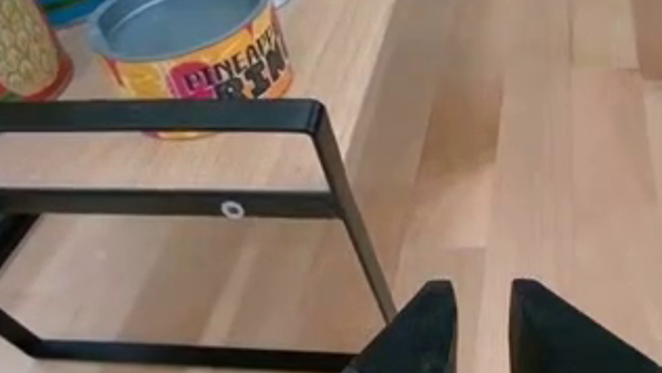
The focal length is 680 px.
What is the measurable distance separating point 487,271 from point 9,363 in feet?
0.839

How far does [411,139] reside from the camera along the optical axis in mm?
444

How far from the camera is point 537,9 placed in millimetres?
535

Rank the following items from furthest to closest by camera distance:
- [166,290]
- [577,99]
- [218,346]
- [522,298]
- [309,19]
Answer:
1. [577,99]
2. [166,290]
3. [218,346]
4. [309,19]
5. [522,298]

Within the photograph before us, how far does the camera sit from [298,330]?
35.1 centimetres

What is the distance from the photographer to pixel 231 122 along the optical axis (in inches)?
7.28

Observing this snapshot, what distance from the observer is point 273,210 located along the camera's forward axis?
8.48 inches

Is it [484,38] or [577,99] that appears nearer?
[577,99]

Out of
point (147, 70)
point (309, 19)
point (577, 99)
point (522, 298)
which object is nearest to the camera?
point (522, 298)

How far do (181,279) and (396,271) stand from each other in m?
0.123

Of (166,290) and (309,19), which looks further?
(166,290)

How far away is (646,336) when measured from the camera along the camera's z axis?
30.4cm

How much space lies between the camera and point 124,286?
15.74 inches

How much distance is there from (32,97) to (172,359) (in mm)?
152

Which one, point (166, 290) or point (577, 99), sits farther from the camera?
point (577, 99)

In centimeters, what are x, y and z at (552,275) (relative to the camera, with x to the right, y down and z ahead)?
(11.5, 4.6, 34.1)

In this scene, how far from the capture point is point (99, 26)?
0.243 meters

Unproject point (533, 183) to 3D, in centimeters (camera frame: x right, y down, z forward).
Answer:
(12.1, -0.2, 39.2)

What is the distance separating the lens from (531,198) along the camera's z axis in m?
0.384

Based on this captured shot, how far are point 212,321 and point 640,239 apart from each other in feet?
0.759

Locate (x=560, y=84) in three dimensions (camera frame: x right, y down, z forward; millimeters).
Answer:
(160, -71, 458)

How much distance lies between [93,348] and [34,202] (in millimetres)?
148

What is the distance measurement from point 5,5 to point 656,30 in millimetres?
428
